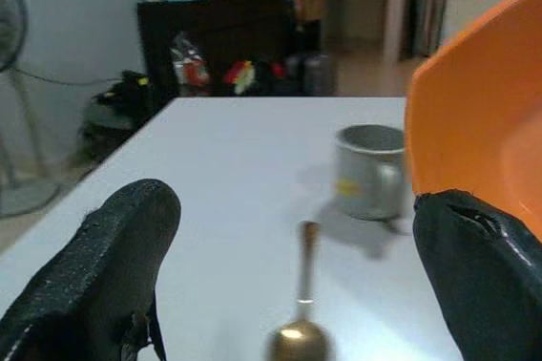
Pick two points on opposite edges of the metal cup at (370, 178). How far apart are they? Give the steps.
True size ≈ 10.2 cm
Endpoints: (370, 124), (370, 220)
Size in pixels = 220 - 124 = 96 px
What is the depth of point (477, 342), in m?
0.074
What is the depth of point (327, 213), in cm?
41.5
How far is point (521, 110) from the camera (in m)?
0.237
